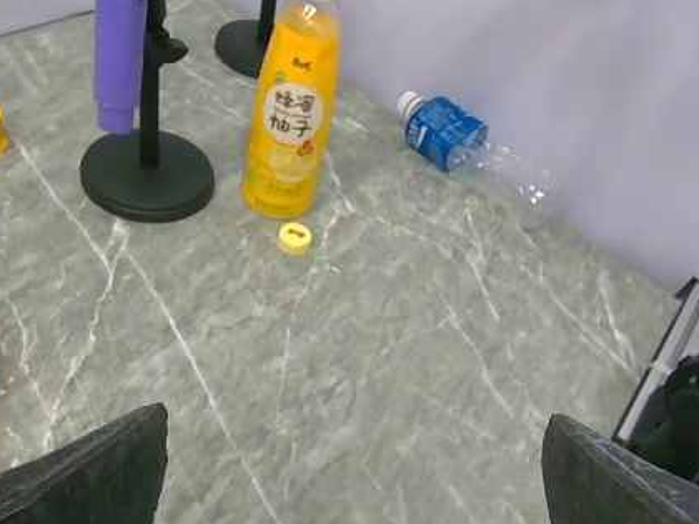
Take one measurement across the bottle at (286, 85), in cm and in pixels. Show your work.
Actual size: about 6.1 cm
Edge pixels: (260, 81), (335, 95)
Size in the image = sqrt((335 - 260)^2 + (95 - 81)^2) = 76 px
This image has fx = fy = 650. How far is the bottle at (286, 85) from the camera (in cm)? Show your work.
Distance from the camera = focal length * actual size / size in the image = 650 * 6.1 / 76 = 52.2 cm
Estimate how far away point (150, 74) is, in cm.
50.1
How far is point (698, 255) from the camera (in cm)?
70.7
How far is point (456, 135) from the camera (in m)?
0.693
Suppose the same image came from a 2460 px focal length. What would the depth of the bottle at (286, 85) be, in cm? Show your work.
Distance from the camera = focal length * actual size / size in the image = 2460 * 6.1 / 76 = 197.4 cm
